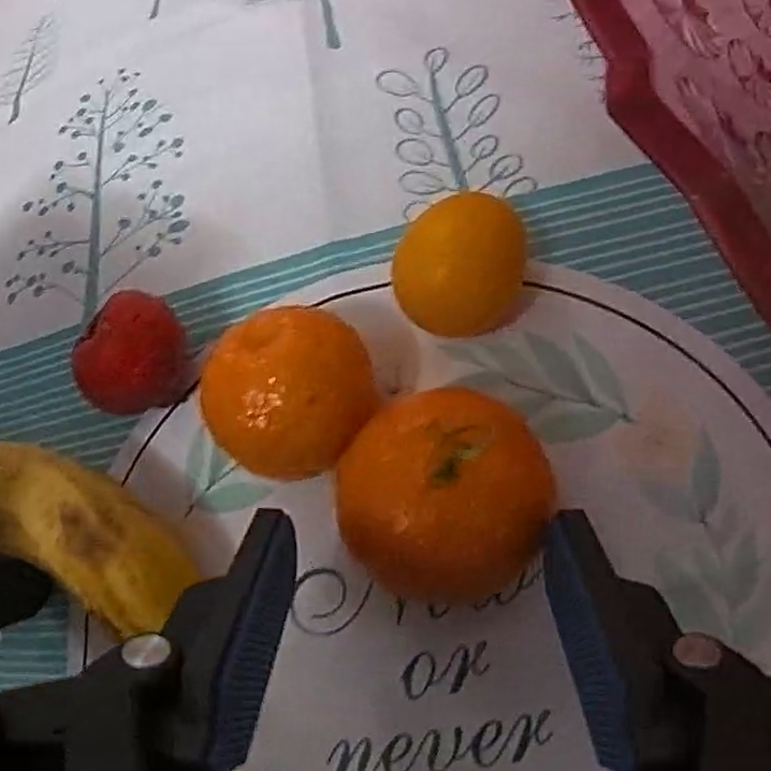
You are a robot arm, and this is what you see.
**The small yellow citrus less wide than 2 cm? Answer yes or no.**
no

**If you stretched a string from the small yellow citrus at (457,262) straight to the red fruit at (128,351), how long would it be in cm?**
8.6 cm

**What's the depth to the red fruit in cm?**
15.7 cm

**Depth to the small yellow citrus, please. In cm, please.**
14.6 cm

